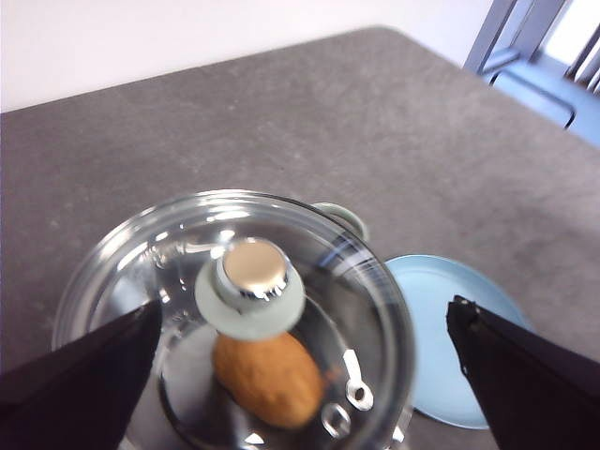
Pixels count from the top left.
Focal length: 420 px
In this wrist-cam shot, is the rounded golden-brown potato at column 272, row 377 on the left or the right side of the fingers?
Left
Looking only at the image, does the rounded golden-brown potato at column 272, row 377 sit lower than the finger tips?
Yes
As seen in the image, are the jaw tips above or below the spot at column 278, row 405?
Above
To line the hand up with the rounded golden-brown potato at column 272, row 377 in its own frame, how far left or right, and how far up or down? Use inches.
Left 1.0 in and down 5.6 in
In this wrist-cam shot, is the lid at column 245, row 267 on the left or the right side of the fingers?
Left
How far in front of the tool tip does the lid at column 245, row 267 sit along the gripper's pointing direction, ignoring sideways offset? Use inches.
4.8 in
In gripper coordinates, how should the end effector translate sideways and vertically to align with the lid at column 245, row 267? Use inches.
Left 1.5 in and down 1.8 in
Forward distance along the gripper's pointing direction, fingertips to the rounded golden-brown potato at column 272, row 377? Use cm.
13.9 cm
